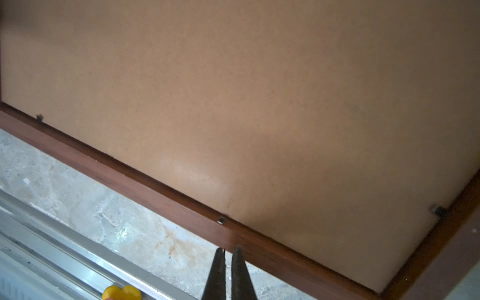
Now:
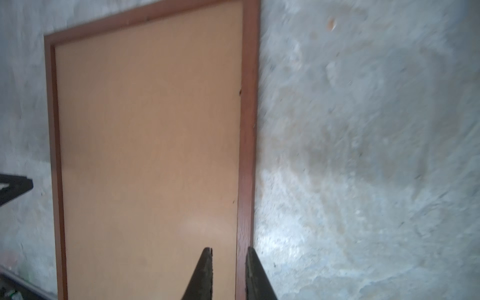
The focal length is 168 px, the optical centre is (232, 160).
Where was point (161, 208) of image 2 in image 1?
out of view
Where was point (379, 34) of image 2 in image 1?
out of view
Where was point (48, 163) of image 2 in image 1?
out of view
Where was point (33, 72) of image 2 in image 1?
out of view
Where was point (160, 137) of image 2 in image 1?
out of view
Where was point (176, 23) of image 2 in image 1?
out of view
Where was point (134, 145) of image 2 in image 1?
out of view
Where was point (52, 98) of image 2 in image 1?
out of view
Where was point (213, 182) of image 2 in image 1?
out of view
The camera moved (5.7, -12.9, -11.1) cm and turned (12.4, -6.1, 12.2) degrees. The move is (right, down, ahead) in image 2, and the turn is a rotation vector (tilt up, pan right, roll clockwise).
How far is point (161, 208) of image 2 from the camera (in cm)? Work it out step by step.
Match in image 1: out of view, so can't triangulate
Estimated depth ≈ 22.4 cm
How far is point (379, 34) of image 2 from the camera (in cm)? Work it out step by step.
Match in image 1: out of view, so can't triangulate
Estimated depth ≈ 14.5 cm
